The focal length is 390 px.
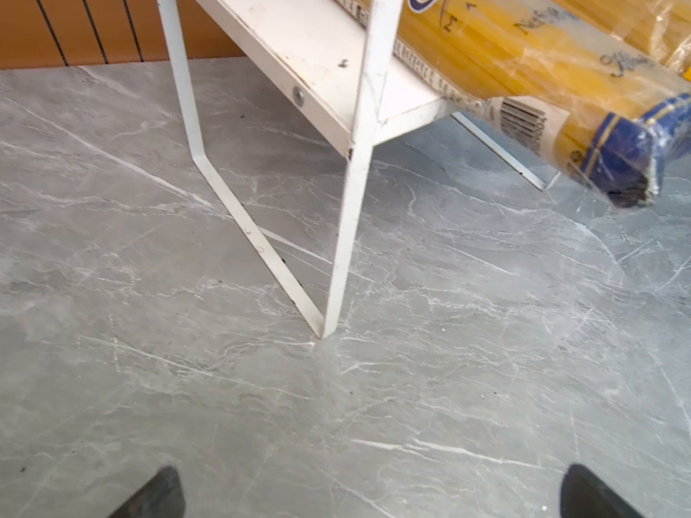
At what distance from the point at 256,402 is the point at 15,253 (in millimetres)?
203

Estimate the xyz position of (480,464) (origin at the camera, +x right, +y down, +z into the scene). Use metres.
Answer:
(0.087, 0.123, 0.240)

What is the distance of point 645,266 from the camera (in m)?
0.35

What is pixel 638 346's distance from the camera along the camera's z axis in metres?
0.30

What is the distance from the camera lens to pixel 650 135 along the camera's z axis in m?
0.12

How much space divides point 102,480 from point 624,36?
0.35 m

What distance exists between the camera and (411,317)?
0.30m

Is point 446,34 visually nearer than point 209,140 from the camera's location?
Yes

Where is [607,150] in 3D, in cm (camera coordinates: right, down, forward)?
(8.9, -3.4, 12.6)

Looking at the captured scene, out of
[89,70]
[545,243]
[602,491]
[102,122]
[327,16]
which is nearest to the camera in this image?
[602,491]

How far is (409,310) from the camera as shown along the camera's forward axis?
0.30m

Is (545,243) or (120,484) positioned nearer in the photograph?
(120,484)

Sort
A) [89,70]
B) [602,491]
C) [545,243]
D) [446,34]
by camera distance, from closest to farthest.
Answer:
[602,491]
[446,34]
[545,243]
[89,70]

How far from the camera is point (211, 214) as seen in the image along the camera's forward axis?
333 millimetres

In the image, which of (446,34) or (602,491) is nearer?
(602,491)

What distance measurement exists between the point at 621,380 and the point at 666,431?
41mm

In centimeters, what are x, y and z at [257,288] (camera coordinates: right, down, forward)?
(-6.5, 2.1, 29.8)

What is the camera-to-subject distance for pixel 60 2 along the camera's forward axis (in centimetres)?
40.7

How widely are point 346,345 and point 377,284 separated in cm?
5.6

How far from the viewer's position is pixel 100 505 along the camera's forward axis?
213mm

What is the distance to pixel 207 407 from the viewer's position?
24.6 centimetres

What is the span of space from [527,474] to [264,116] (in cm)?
37.8

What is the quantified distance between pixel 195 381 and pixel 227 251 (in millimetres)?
99
